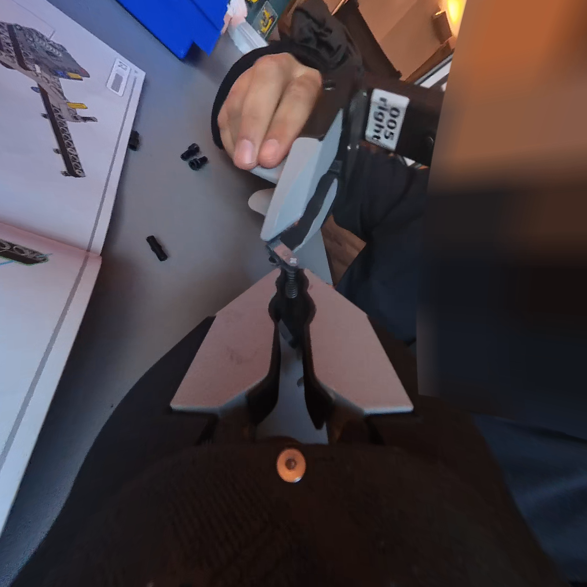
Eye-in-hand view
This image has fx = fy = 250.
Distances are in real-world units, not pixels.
Could you work out the distance between the spot at 270,422 and the spot at 160,119?
Answer: 25.5 cm
What depth would a depth sensor at the camera report for the spot at 70,483?
Answer: 9.0 cm
Tell me which of the spot at 160,119 and the spot at 419,481 is more distant from the lens.
Answer: the spot at 160,119
How far would I have to move to get from the spot at 419,481 to the spot at 315,561 in a straight line?
Answer: 2.4 cm
How far is the spot at 270,422 from me, looking through this camera?
Answer: 16.1 cm
Depth of the spot at 31,470 minus depth of the spot at 315,561?
Answer: 4.6 cm
please estimate depth for the spot at 31,1
Answer: 16.4 cm
Judging from the image, how far is the spot at 31,1 from the spot at 31,470?
Answer: 28.1 cm
